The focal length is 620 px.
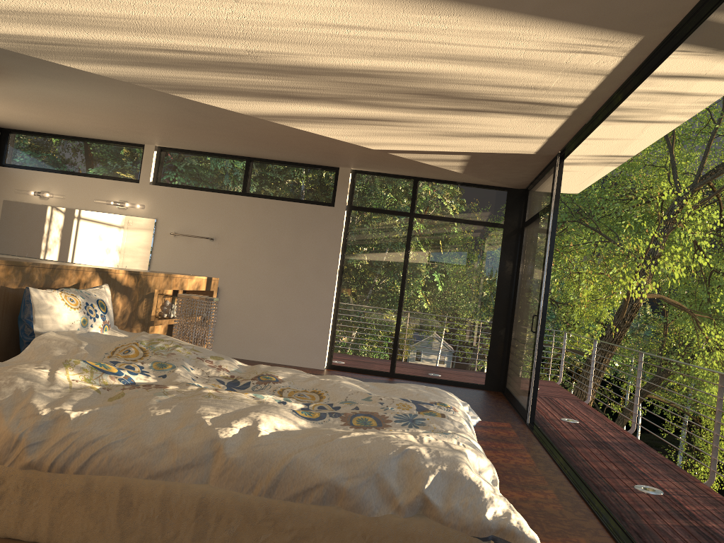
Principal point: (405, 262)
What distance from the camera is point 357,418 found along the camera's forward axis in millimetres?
2206

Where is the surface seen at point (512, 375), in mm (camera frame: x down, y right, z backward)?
(1259, 1178, -6921)

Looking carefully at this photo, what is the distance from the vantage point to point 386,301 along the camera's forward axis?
7.67 meters

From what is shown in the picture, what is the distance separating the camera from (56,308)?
2.71 m

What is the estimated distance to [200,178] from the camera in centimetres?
781

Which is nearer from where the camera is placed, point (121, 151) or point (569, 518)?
point (569, 518)

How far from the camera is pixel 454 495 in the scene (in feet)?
5.46

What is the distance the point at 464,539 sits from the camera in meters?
1.61

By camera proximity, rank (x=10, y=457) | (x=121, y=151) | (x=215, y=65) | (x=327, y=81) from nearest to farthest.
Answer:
(x=10, y=457) < (x=215, y=65) < (x=327, y=81) < (x=121, y=151)

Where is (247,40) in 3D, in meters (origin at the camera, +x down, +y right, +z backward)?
(-1.07, -0.77, -3.02)

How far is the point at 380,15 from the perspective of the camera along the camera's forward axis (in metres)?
2.80

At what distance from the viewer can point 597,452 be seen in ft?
15.8

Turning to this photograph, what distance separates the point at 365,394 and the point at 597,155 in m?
4.19

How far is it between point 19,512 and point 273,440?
2.22 ft

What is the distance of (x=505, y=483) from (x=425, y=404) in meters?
1.48

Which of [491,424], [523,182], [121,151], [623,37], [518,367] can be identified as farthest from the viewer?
[121,151]

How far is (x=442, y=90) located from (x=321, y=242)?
4069 millimetres

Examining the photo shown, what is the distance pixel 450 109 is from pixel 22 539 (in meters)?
3.42

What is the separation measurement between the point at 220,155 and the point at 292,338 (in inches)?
96.9

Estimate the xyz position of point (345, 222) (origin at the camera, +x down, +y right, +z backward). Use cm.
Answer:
(-49, -75, -773)

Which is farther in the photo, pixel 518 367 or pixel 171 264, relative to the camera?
pixel 171 264

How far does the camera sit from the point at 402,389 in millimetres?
2934

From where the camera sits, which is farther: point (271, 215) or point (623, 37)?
point (271, 215)
